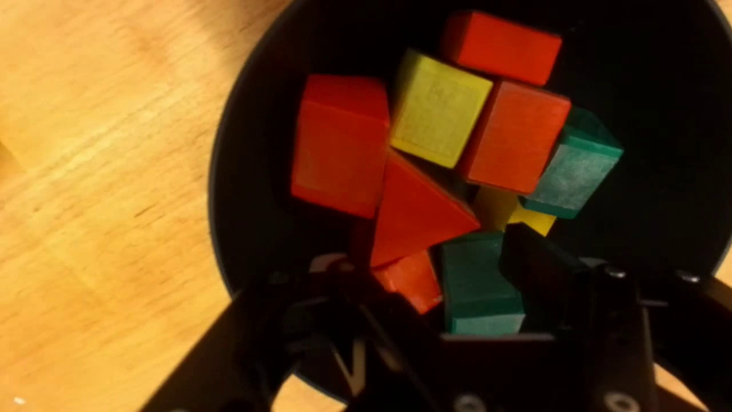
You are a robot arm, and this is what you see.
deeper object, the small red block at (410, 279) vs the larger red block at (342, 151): small red block
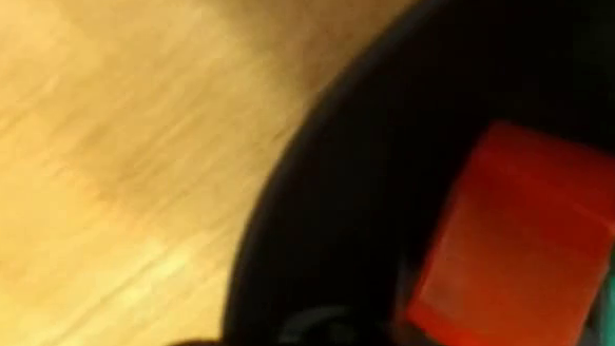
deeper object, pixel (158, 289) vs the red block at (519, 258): pixel (158, 289)
